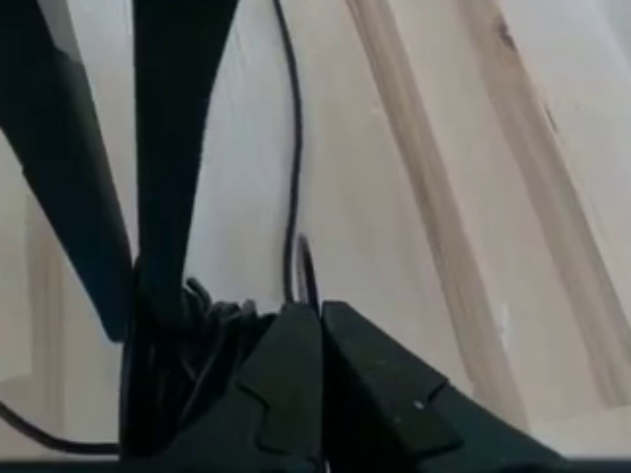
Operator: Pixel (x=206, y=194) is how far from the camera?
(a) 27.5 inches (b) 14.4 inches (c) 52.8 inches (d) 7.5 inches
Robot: (d)
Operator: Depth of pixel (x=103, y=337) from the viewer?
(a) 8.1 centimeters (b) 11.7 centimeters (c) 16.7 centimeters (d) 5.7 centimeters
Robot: (c)
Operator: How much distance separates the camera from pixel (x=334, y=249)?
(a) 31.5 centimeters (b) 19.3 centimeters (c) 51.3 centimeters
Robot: (b)
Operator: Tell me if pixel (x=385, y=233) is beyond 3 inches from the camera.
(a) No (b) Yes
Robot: (b)
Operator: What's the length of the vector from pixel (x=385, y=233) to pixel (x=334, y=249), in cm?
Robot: 1.8 centimeters
